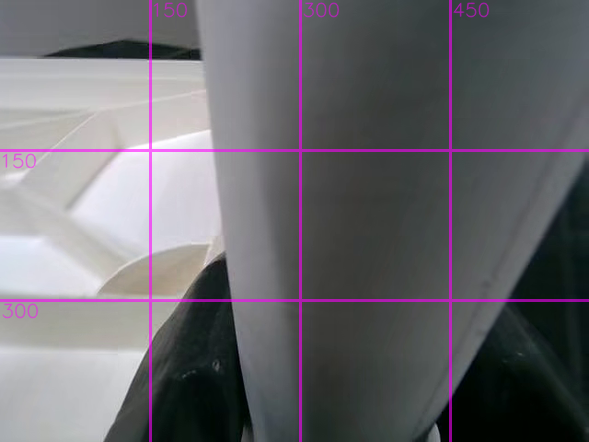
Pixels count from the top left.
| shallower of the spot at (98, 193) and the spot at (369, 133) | the spot at (369, 133) |
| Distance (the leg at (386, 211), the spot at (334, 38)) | 0.02 m |
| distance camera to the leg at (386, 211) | 0.05 m |
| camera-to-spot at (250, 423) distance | 0.06 m |
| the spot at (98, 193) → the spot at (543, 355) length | 0.28 m |
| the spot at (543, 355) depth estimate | 0.06 m |
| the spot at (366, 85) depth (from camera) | 0.04 m |
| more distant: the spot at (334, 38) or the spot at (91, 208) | the spot at (91, 208) |
